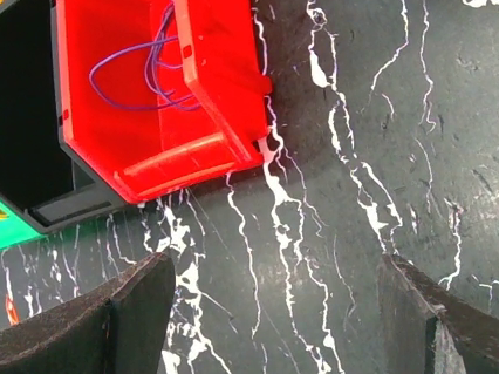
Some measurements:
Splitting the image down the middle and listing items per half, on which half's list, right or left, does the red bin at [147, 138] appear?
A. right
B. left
B
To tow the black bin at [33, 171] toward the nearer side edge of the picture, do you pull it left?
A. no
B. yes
B
